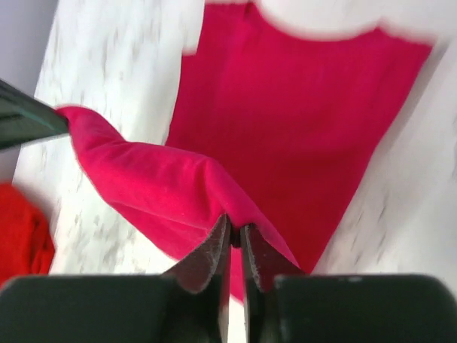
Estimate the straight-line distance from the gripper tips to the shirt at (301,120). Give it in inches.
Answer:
6.2 inches
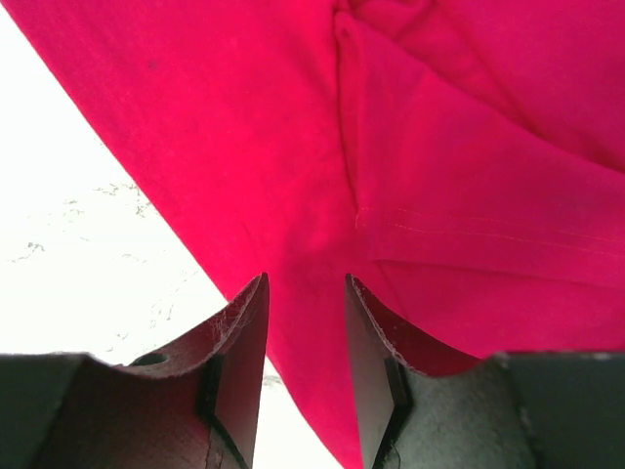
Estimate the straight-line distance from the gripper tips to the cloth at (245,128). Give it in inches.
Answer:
2.8 inches
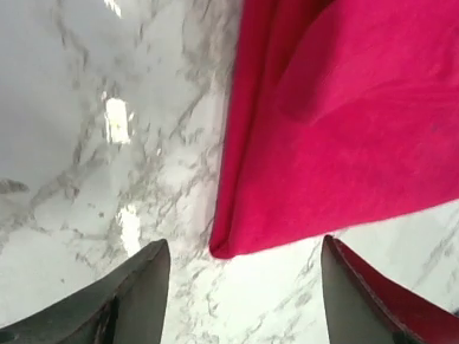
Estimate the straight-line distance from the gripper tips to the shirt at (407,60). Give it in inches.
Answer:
3.6 inches
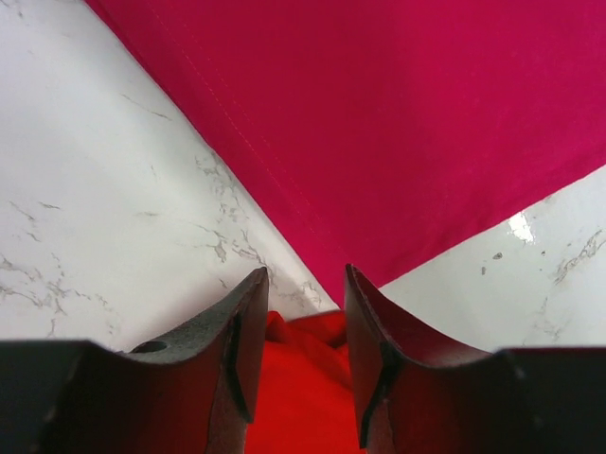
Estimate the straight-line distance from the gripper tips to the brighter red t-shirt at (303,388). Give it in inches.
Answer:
2.9 inches
